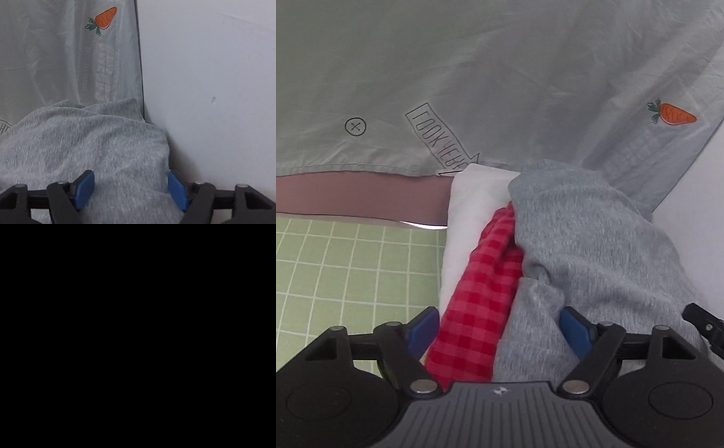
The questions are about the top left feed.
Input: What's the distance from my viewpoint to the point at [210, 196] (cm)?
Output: 7.8 cm
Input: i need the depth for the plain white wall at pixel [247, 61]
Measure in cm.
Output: 9.9 cm
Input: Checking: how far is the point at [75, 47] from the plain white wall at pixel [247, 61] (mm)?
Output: 272 mm
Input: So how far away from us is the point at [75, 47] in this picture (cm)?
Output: 30.1 cm
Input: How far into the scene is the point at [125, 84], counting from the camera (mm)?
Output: 313 mm
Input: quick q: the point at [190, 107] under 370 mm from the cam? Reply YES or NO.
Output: YES
